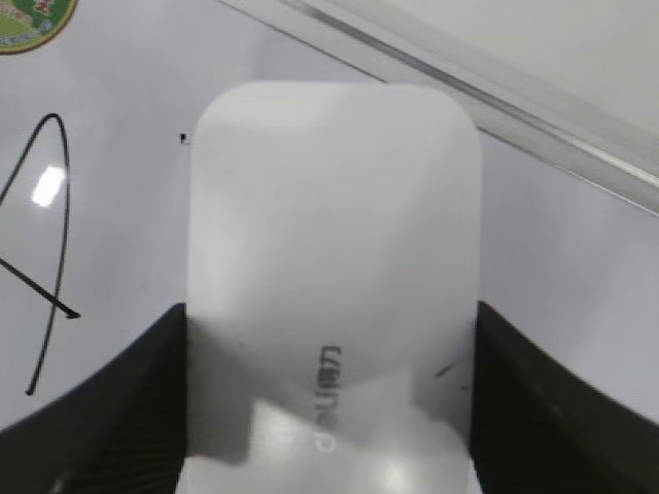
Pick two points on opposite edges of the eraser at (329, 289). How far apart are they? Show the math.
True span ≈ 6.1 cm
Edges: (187, 285), (476, 295)
Span in the image = √((476 − 187)² + (295 − 285)²) = 289 px
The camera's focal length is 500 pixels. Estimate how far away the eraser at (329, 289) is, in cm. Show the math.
Distance from the camera = focal length × true span / span in the image = 500 × 6.1 / 289 = 10.6 cm
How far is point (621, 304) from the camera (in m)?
0.208
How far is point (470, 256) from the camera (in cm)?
10.8
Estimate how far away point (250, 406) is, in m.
0.106
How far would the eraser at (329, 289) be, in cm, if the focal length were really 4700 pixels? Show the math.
Distance from the camera = focal length × true span / span in the image = 4700 × 6.1 / 289 = 99.2 cm
